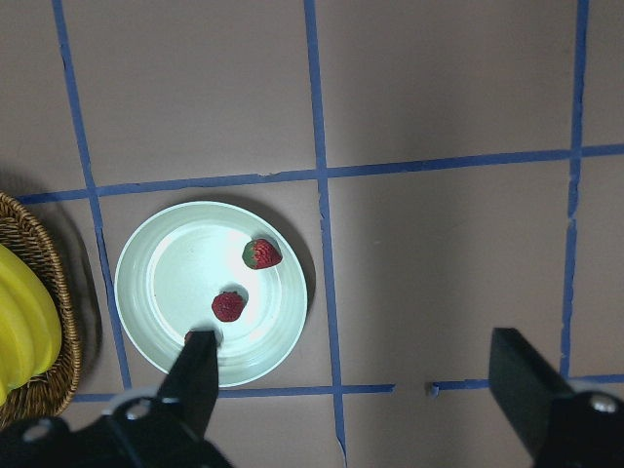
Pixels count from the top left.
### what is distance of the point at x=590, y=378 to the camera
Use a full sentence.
Along the camera's viewing axis, the point at x=590, y=378 is 47.5 centimetres out.

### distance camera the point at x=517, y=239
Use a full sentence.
From the lens, the point at x=517, y=239 is about 44.7 centimetres away.

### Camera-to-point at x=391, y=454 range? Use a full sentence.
The distance from the camera to the point at x=391, y=454 is 51.3 centimetres.

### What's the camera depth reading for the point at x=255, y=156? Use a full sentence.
The point at x=255, y=156 appears at a camera distance of 44.7 centimetres.

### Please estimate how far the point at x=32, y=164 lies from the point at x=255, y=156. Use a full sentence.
The 3D distance between the point at x=32, y=164 and the point at x=255, y=156 comes to 23.3 centimetres.

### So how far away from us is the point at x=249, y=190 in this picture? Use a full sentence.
The scene depth at the point at x=249, y=190 is 45.6 centimetres.

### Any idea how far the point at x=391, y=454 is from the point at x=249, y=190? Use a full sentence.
The point at x=391, y=454 and the point at x=249, y=190 are 33.4 centimetres apart.

